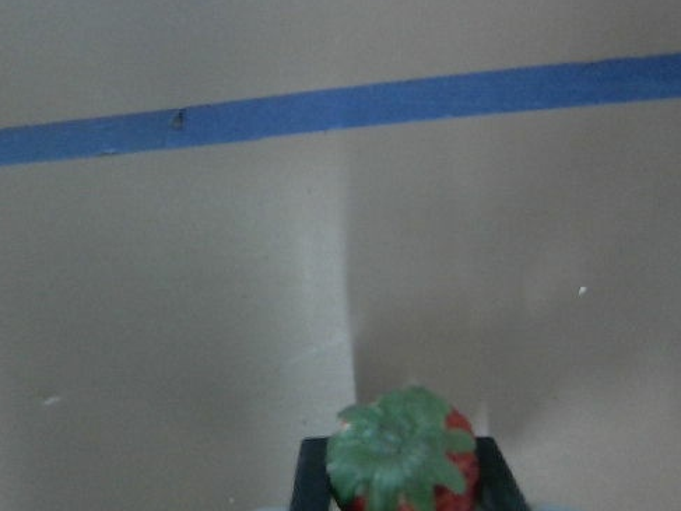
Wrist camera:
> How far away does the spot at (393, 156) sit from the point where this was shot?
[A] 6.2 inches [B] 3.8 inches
A
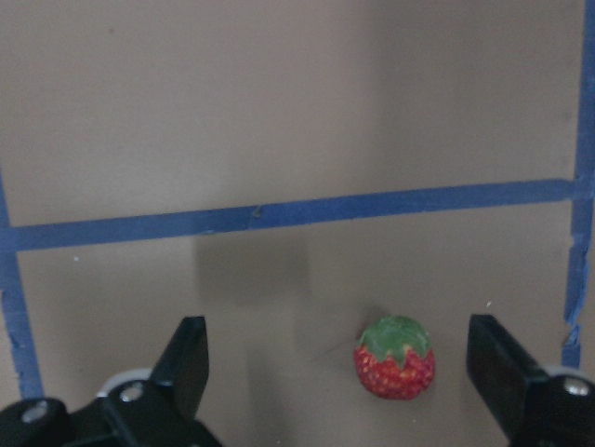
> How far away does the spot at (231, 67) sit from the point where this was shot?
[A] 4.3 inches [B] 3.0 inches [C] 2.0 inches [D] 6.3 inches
D
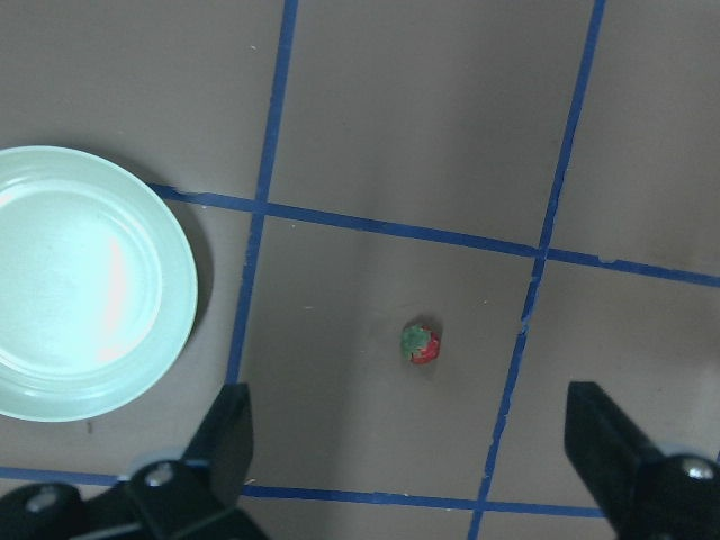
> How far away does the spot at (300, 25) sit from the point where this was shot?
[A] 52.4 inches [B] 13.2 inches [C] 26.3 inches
B
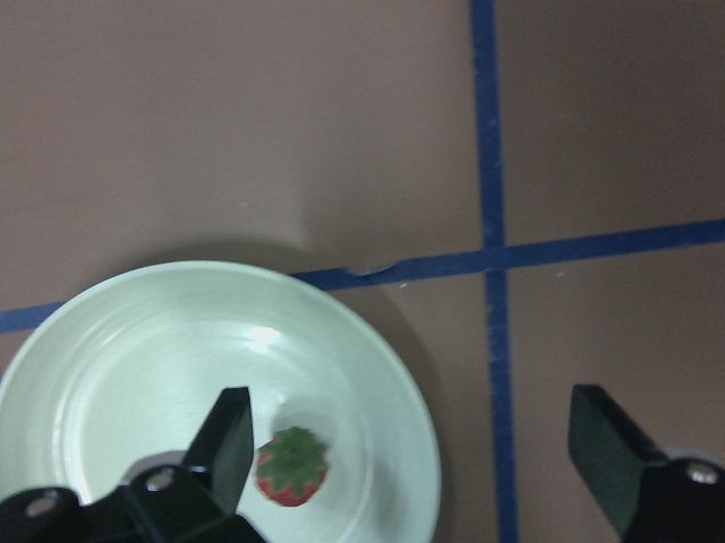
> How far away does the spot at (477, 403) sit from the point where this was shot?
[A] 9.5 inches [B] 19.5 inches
A
